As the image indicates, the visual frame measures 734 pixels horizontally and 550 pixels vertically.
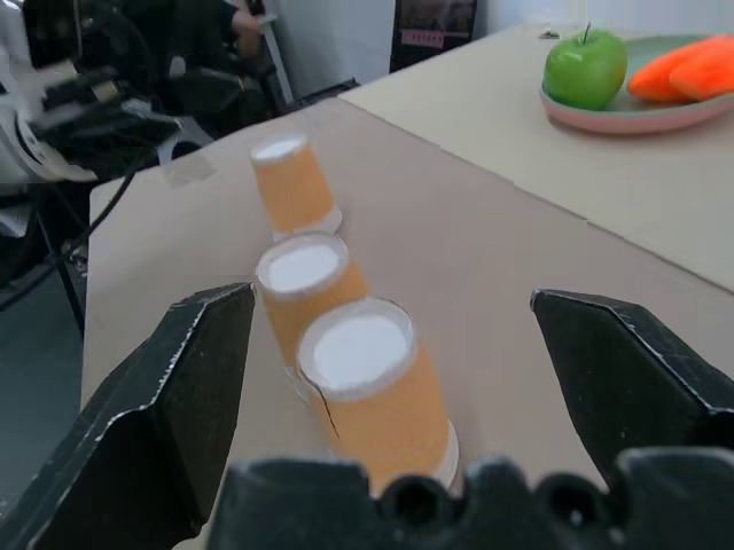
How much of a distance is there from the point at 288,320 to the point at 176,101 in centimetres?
16.8

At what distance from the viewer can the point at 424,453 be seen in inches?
7.72

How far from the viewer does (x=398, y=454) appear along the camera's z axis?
0.19 metres

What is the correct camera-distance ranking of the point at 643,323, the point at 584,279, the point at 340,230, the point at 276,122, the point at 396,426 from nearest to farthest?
the point at 643,323
the point at 396,426
the point at 584,279
the point at 340,230
the point at 276,122

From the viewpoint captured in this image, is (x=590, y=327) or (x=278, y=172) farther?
(x=278, y=172)

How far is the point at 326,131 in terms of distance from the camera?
62.9 centimetres

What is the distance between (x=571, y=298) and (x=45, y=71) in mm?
318

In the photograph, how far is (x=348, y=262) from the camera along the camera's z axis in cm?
23.8

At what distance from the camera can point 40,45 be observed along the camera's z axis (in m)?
0.27

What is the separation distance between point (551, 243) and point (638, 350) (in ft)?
0.96

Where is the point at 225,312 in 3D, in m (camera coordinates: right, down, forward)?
(-0.024, 0.007, 0.081)

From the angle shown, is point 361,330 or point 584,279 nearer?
point 361,330

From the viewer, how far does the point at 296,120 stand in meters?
0.70

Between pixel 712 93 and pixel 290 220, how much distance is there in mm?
382

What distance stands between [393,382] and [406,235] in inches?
8.96

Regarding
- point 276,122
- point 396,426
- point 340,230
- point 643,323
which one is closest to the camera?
point 643,323

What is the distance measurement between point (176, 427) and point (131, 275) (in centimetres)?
42.2

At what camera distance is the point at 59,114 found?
0.28 meters

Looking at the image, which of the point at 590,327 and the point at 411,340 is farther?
the point at 411,340

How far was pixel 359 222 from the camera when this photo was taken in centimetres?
41.9

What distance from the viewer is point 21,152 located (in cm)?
29.5

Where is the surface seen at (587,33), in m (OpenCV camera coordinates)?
(0.224, -0.235, 0.448)

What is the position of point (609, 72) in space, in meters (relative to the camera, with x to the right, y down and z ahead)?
(0.238, -0.190, 0.433)
